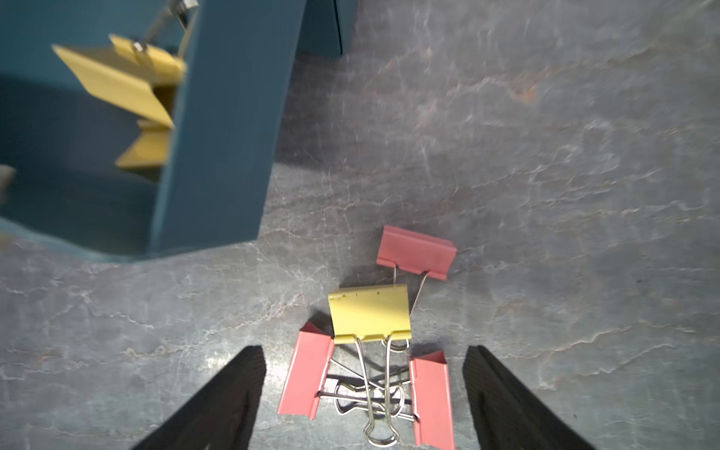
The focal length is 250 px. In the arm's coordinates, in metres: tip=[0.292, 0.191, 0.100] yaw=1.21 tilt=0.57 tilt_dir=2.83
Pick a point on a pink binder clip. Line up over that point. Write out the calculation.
Pink binder clip: pixel (416, 252)
Going straight down, the gripper lands at: (366, 316)
Offset right in the image ~ 0.034 m
Offset up in the image ~ 0.037 m
Image right, in the arm's axes = (cos(yaw), sin(yaw)) = (cos(1.21), sin(1.21)) = (0.353, 0.936)
Image up, in the arm's axes = (-sin(yaw), cos(yaw)) = (-0.936, 0.353)
Move = offset right * image right + offset up * image up = 0.034 * (0.353, 0.936) + 0.037 * (-0.936, 0.353) = (-0.023, 0.045) m
Target = tip + move = (0.292, 0.191) + (-0.023, 0.045) = (0.269, 0.236) m
Length of the move = sqrt((-0.023)**2 + 0.045**2) = 0.051 m
Lined up before moving (within 0.02 m)? 0.051 >= 0.02, so no
